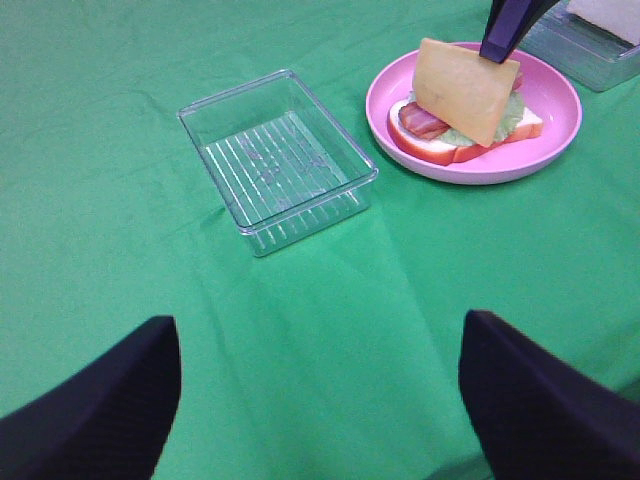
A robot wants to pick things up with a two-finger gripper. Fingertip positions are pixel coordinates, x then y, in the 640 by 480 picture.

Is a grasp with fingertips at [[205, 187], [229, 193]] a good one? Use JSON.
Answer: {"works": false, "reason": "off_balance"}

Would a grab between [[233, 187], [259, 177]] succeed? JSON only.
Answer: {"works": false, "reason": "misses"}

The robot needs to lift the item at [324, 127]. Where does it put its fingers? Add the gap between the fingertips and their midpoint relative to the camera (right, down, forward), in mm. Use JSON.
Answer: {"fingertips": [[204, 196], [230, 185]], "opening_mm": 28, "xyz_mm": [-100, -27, 488]}

